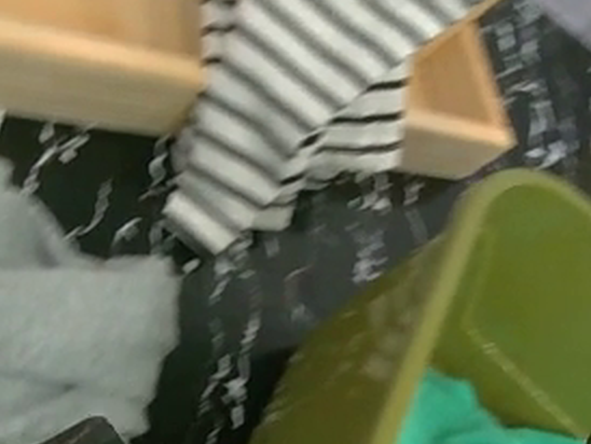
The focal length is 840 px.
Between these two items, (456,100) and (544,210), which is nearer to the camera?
(544,210)

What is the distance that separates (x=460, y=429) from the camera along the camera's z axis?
0.408 metres

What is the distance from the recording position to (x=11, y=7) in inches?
18.33

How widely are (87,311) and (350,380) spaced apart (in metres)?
0.108

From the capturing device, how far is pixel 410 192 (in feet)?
1.992

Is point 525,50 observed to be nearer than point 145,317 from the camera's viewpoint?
No

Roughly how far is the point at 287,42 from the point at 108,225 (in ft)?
0.432

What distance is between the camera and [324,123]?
45.1cm

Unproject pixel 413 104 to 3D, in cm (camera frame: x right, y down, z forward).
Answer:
(8.9, -8.7, 64.4)

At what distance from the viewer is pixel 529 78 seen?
0.786 meters

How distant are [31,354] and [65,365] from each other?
0.016 meters

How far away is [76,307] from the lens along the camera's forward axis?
1.106 ft

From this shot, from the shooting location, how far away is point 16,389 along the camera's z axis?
1.026 ft

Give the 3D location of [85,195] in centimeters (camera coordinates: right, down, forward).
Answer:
(-10.7, -1.2, 44.6)

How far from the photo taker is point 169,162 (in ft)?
1.603

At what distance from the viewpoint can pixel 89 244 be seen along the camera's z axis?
0.434 metres

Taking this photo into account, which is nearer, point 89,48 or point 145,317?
point 145,317

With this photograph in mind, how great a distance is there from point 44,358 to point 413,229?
1.082ft

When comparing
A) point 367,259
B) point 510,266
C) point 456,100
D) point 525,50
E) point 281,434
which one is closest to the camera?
point 281,434

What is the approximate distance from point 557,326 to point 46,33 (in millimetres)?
299

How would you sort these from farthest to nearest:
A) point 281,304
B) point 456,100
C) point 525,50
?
point 525,50, point 456,100, point 281,304

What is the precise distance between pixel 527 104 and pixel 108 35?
414mm

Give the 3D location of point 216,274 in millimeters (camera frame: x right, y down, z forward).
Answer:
(-43, 30, 472)
